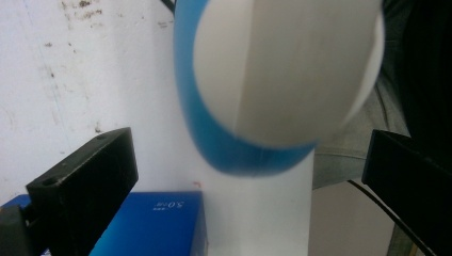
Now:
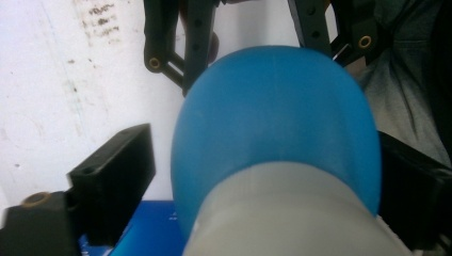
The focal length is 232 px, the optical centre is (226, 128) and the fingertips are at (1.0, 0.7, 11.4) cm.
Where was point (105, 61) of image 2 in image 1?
[86, 46]
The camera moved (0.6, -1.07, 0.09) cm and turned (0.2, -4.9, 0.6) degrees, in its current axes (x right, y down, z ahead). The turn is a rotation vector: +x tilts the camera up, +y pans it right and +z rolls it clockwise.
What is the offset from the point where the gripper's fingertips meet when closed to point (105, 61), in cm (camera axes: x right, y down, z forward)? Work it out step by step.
Same point in image 1: (86, 46)
Lens distortion: small
Corrected for the turn = (86, 46) rotated by (-0.2, 4.9, -0.6) degrees = (111, 52)
Disparity in y = 52 - 61 = -9 px, too small to triangulate
Estimated depth: about 25.7 cm
Right of the camera: about -13.6 cm
Down from the camera: about -7.5 cm
Offset = (right, down, depth) - fingertips = (-13.6, -7.5, 25.7) - (1.0, 0.7, 11.4) = (-14.6, -8.2, 14.3) cm
Between the fingers? no
